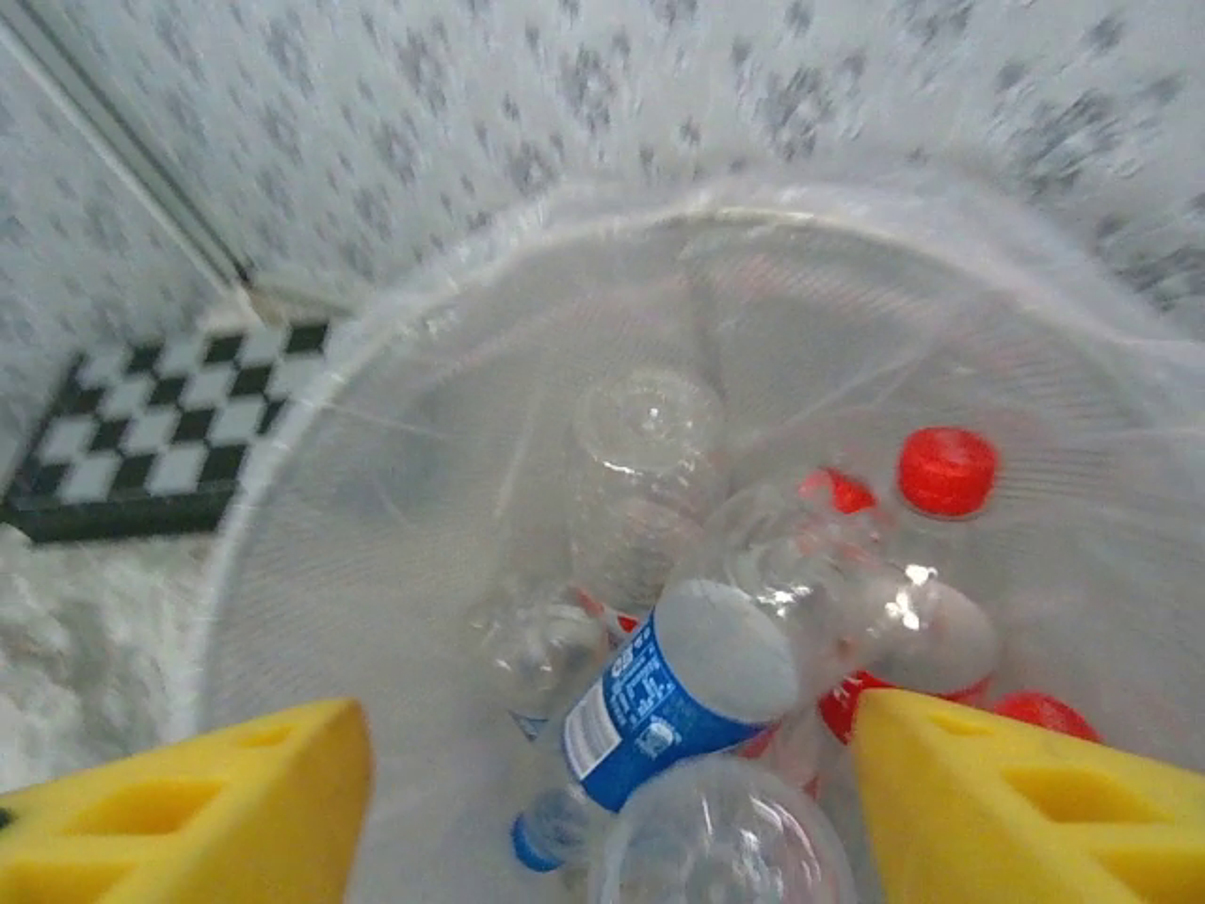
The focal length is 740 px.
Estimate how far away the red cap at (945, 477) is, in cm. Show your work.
True size ≈ 2.8 cm
Endpoints: (941, 514), (952, 426)
Size in pixels = √((952 - 941)² + (514 - 426)²) = 89 px
Distance from the camera = focal length × true size / size in pixels = 740 × 2.8 / 89 = 23.3 cm
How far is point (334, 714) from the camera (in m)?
0.09
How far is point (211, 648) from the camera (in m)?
0.20
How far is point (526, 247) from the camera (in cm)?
24.9
